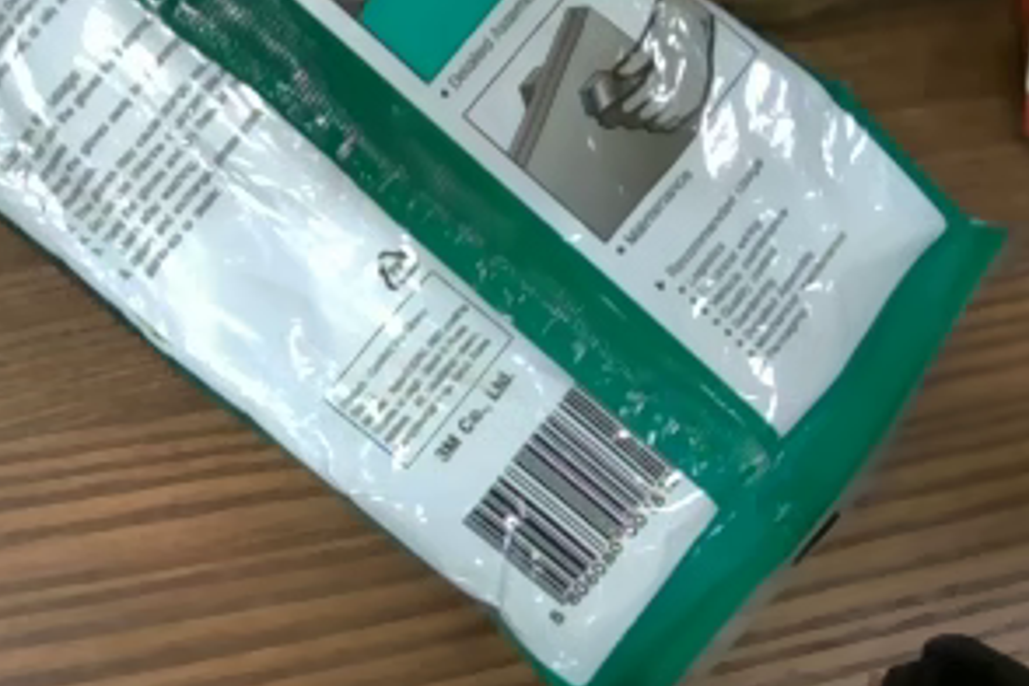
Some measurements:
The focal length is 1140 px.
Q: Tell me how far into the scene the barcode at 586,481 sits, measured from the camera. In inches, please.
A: ~9.1 in
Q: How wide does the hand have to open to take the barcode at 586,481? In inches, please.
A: ~1.4 in
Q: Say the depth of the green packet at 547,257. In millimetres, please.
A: ~225 mm
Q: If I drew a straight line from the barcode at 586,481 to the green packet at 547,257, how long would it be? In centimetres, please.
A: ~4.7 cm
